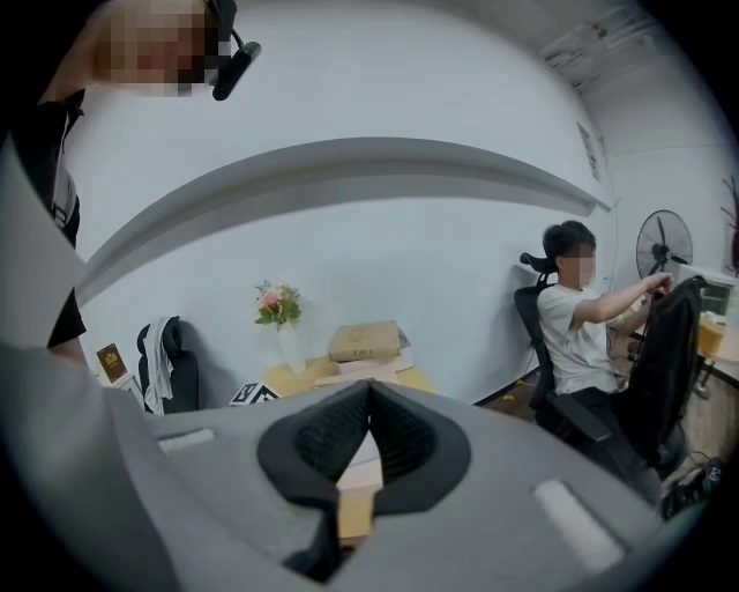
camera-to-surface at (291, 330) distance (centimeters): 59.6
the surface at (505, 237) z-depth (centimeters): 75.3
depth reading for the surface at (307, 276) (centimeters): 64.2
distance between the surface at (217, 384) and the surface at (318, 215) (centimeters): 95.4
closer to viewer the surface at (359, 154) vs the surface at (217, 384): surface at (359, 154)
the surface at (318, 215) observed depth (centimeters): 60.0
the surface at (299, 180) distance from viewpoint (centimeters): 55.9
